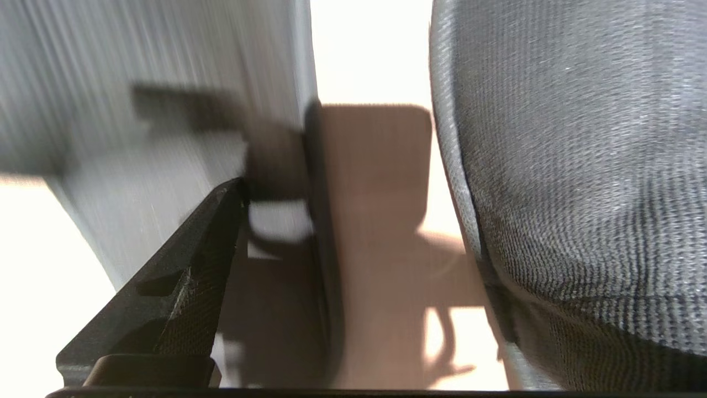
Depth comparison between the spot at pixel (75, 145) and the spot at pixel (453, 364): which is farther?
spot at pixel (453, 364)
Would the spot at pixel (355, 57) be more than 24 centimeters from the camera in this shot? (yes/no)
No
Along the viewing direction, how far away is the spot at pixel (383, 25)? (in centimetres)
10.7
